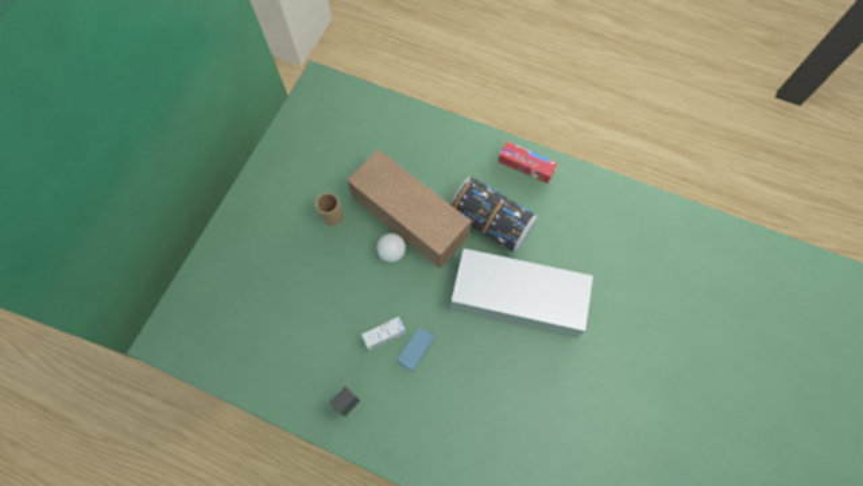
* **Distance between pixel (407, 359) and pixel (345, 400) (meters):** 0.11
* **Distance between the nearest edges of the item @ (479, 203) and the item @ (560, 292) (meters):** 0.02
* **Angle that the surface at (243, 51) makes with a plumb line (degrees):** 0
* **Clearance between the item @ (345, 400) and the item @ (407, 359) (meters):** 0.07
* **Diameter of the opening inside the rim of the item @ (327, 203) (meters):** 0.03
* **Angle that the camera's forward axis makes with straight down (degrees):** 21
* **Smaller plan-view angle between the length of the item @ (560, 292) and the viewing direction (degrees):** 75
